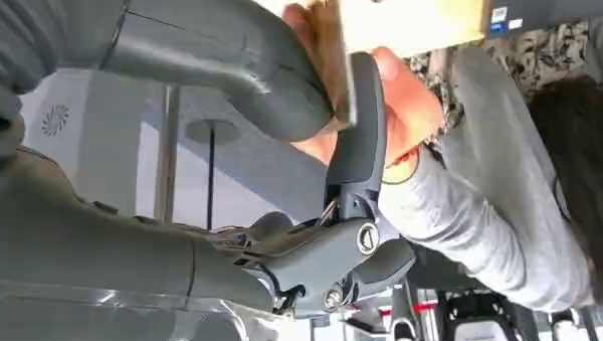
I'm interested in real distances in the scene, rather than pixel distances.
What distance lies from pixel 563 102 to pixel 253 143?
1.969 m

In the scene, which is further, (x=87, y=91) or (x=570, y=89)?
(x=87, y=91)

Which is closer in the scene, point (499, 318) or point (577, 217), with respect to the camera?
point (577, 217)

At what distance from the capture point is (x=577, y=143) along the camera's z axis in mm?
639

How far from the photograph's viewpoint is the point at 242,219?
3846 mm

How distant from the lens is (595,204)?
1.970 ft

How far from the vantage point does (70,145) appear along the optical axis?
1.098 m

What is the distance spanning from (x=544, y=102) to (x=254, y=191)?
8.719 ft

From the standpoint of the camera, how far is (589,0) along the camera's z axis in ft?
1.661

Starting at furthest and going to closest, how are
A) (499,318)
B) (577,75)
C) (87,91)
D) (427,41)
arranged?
(499,318), (87,91), (577,75), (427,41)

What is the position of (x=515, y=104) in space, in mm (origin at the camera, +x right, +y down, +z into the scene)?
(334, -103, 657)

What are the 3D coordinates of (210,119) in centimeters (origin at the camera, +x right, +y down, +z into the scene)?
(-46.4, -26.5, 224.8)

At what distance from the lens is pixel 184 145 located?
2.475 meters

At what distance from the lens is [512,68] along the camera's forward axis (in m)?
0.771

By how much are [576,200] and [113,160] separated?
1063mm

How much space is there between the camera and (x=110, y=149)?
1176 mm

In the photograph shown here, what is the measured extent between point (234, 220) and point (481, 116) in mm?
3342
